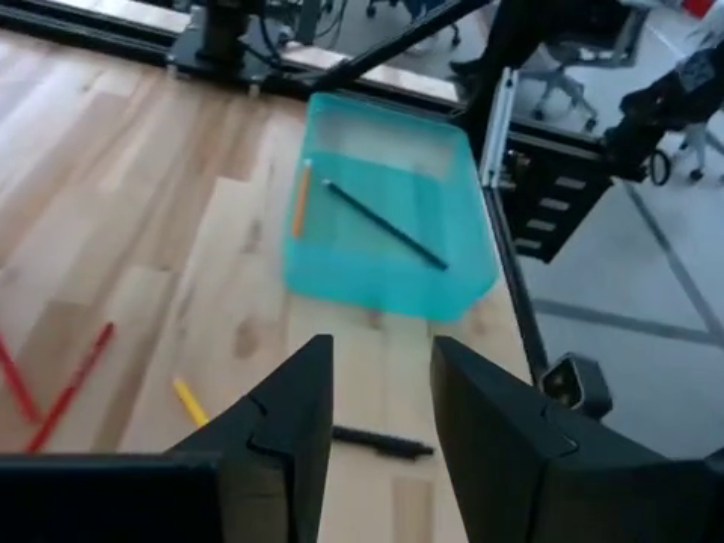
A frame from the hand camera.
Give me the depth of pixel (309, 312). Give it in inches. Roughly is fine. 17 in.
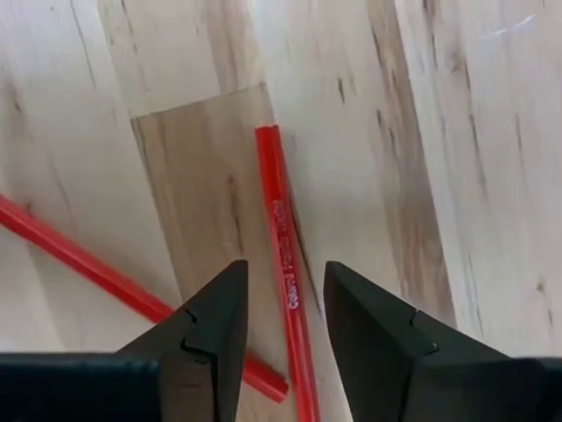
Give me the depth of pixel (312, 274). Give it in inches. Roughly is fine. 5 in.
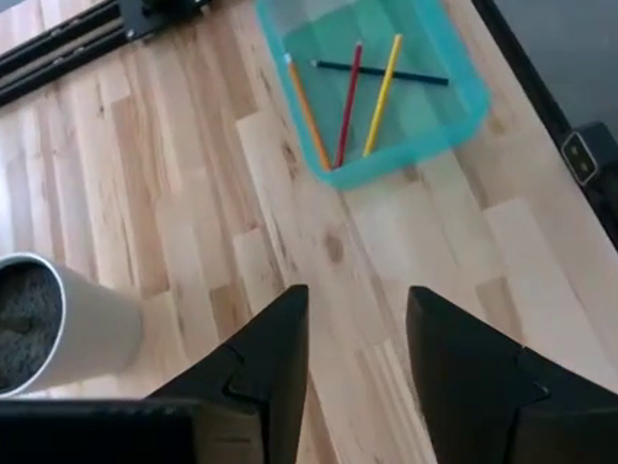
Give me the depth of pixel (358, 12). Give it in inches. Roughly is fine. 23 in.
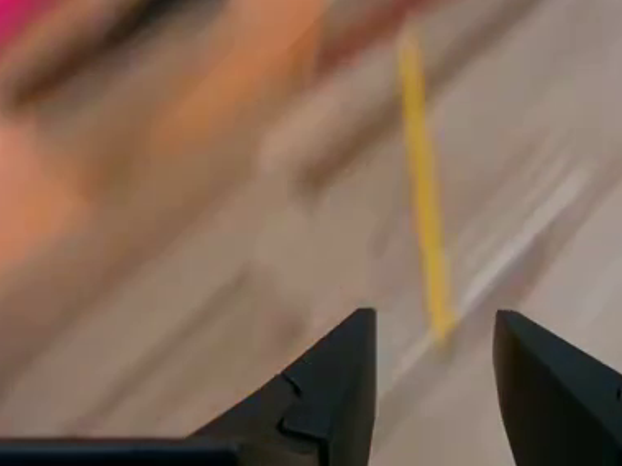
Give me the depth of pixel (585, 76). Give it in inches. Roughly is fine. 11 in.
